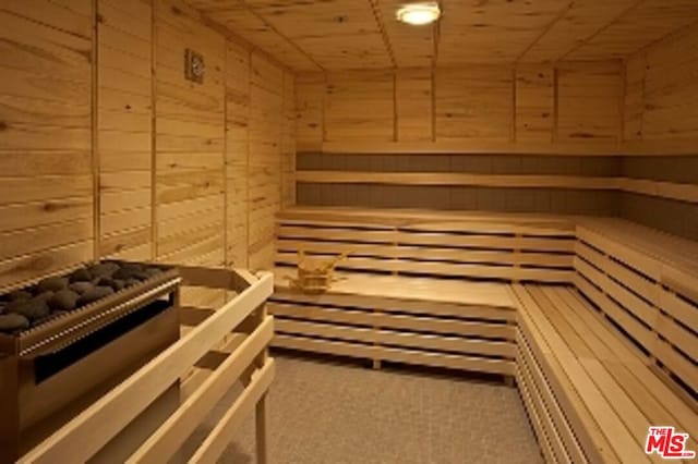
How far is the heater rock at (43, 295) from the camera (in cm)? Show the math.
Edges: (35, 298), (53, 293)
Real span ≈ 6.4 cm
Span in pixels = √((53 - 35)² + (298 - 293)²) = 19 px
Focal length ≈ 510 px
Distance from the camera = focal length · real span / span in pixels = 510 · 6.4 / 19 = 171.8 cm
